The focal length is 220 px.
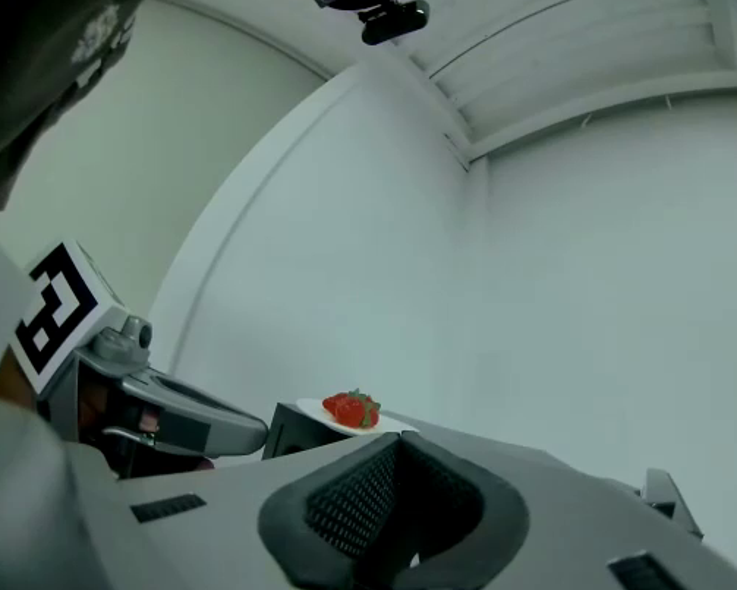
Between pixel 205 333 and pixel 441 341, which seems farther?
pixel 441 341

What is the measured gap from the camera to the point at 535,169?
0.998m

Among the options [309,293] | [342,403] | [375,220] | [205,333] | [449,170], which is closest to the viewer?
[342,403]

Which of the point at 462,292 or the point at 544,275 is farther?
the point at 462,292

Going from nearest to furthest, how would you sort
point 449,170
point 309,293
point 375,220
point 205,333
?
point 205,333, point 309,293, point 375,220, point 449,170

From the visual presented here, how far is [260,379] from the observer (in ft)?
1.875

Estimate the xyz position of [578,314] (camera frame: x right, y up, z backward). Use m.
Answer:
(0.739, -0.046, -0.577)

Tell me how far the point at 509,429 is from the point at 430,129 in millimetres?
1728

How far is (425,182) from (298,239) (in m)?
0.796

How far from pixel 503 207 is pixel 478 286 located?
1.764ft

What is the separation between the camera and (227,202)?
0.614m

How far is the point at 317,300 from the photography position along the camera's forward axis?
2.326 ft

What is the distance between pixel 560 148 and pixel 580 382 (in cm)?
131.0

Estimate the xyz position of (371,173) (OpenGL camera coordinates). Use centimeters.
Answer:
(0.1, 53.4, -93.3)

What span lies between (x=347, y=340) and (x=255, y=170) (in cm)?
64.2

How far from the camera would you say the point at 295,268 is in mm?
692

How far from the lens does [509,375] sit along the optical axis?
2.268 feet

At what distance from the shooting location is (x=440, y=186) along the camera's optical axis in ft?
3.913

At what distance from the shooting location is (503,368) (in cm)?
72.4

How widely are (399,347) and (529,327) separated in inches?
20.71

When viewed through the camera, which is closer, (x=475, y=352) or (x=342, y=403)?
(x=342, y=403)

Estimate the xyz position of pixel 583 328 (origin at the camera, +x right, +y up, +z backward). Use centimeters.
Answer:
(73.5, -9.5, -54.2)

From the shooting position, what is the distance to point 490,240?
1056 millimetres
